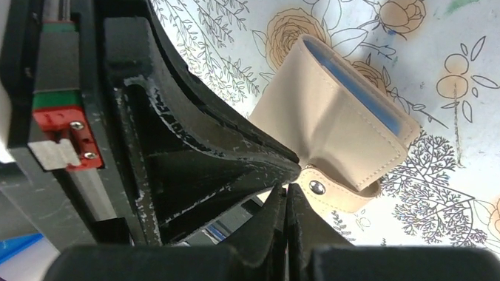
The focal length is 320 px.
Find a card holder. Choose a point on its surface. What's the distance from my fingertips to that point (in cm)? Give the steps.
Where the fingertips would meet: at (287, 190), depth ~ 14.9 cm
Card holder: at (324, 112), depth ~ 15.9 cm
Ahead = object depth - fingertip depth = 15.9 - 14.9 = 1.0 cm
Right of the fingertips ~ 1.8 cm
Down from the fingertips ~ -3.8 cm
Total distance = sqrt(ahead**2 + right**2 + down**2) = sqrt(1.0**2 + 1.8**2 + (-3.8)**2) = 4.3 cm
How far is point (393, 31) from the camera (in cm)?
14.3
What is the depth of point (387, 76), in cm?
15.4
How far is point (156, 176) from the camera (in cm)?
12.0
